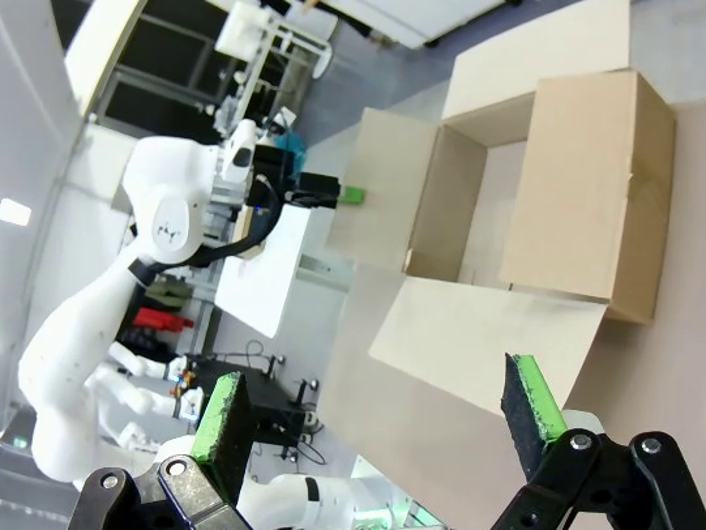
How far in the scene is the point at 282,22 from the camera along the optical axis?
435.9 cm

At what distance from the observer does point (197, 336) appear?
15.326 ft

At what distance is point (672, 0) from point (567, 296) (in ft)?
5.214

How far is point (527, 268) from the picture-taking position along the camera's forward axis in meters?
0.456

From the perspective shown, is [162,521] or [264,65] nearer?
[162,521]

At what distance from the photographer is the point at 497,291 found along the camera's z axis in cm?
51.6

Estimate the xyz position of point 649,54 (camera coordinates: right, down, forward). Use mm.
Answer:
(1038, -738, 1331)

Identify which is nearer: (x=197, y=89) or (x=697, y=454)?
(x=697, y=454)

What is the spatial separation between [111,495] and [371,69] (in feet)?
12.411

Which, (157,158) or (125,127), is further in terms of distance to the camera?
(125,127)

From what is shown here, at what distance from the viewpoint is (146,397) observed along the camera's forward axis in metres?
2.311

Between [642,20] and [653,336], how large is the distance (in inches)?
61.25

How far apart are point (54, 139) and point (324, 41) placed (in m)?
2.856

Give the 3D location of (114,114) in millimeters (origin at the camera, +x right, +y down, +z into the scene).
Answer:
(-2428, -1527, 4272)

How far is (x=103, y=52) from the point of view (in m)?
3.804

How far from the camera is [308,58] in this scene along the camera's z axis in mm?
4649

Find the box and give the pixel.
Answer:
[513, 189]

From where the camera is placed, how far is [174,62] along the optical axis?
174.39 inches
